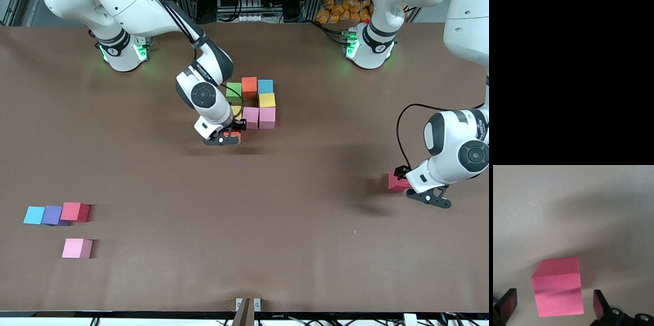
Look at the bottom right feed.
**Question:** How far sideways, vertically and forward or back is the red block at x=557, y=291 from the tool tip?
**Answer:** Right 0.1 in / up 0.3 in / back 0.1 in

